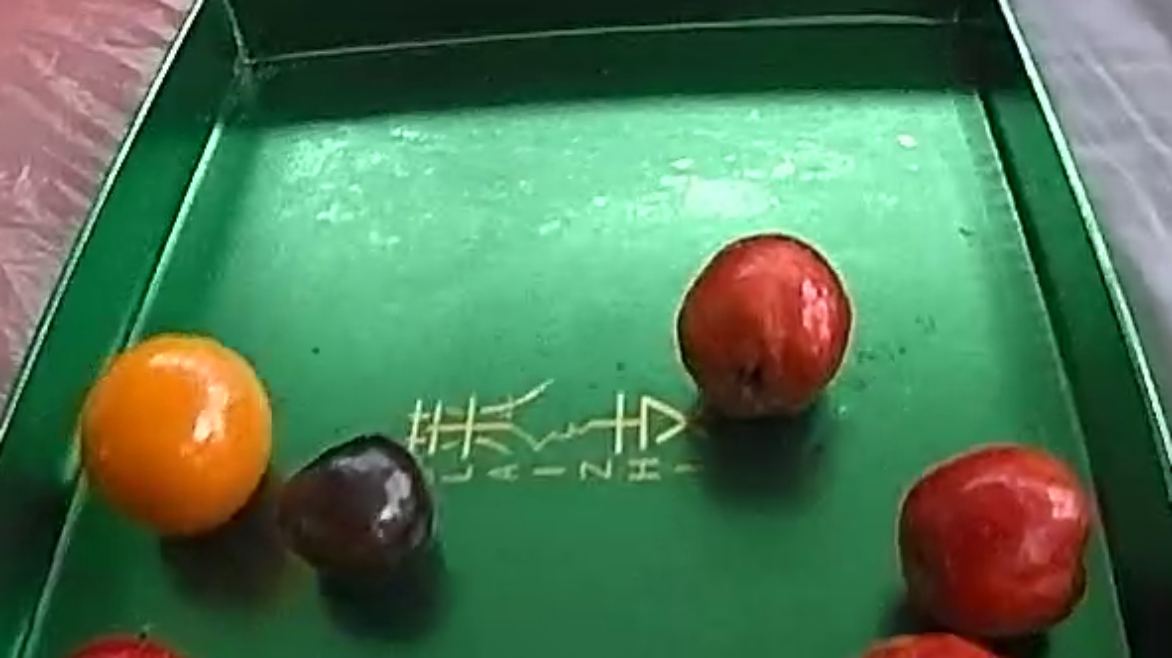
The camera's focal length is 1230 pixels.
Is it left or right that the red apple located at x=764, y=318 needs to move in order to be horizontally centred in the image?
left
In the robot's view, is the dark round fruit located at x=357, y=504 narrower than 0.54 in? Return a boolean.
False
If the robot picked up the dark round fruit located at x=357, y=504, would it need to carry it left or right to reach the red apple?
right
